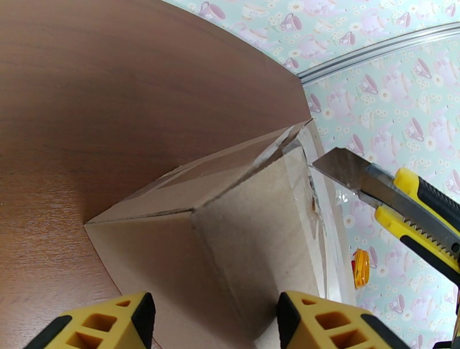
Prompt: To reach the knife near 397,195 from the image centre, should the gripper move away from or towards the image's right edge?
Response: towards

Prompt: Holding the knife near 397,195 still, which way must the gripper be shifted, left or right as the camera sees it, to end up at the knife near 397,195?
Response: right

